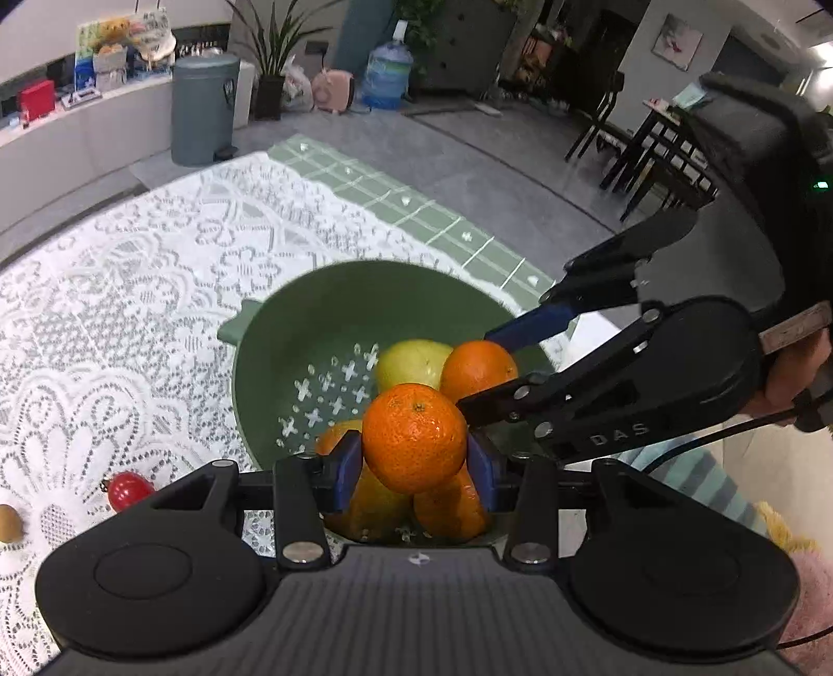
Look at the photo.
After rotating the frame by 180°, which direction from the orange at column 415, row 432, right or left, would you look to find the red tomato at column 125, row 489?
right
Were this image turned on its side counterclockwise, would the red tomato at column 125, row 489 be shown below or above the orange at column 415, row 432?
below
